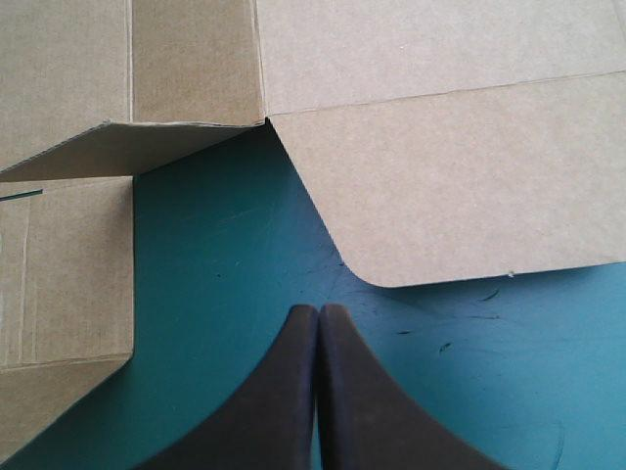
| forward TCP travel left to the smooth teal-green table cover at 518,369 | 75 mm |
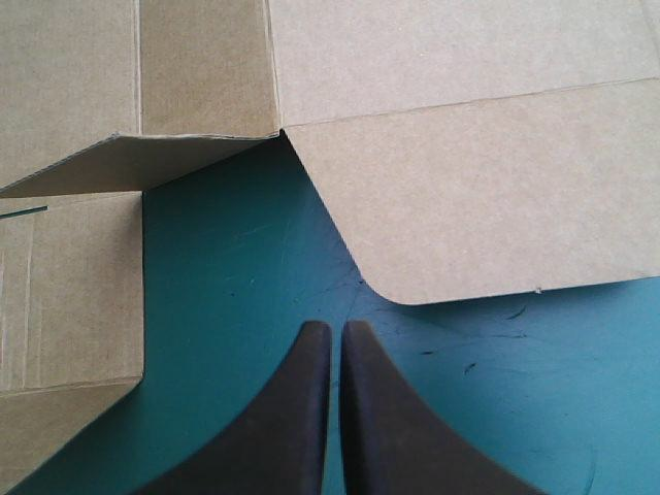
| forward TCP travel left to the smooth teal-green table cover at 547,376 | 79 mm |
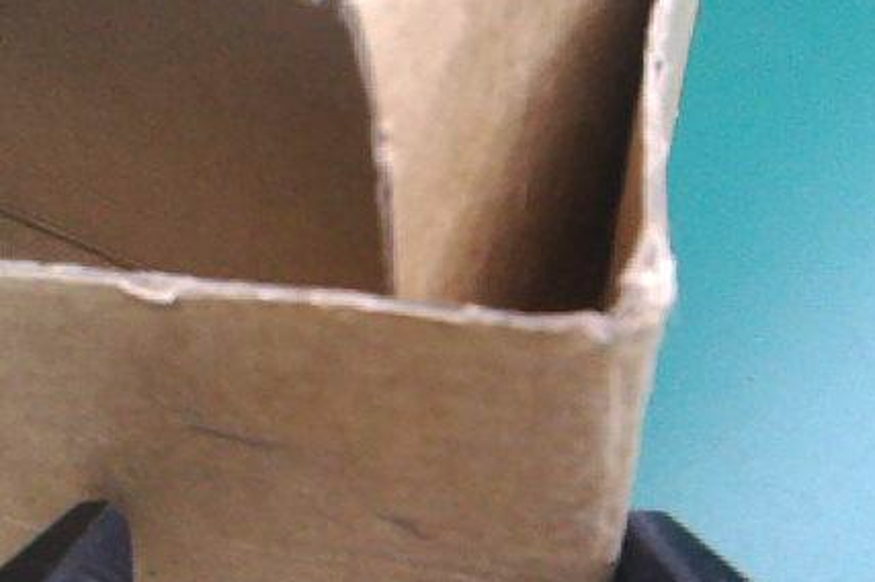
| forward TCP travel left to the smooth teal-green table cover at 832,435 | 139 mm |
